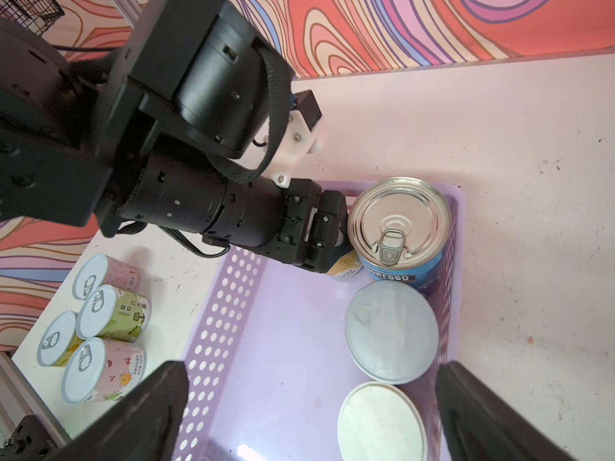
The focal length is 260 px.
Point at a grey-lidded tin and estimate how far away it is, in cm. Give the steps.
Position in the image: (401, 215)
Opposite edges: (348, 219), (446, 243)
Span in pixels = √((446 − 348)² + (243 − 219)²) = 101 px
Physical span ≈ 8.5 cm
Depth = focal length × physical span / span in pixels = 260 × 8.5 / 101 = 21.9 cm
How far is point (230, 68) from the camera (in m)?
0.129
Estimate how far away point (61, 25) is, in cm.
54.4
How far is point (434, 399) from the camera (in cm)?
25.1
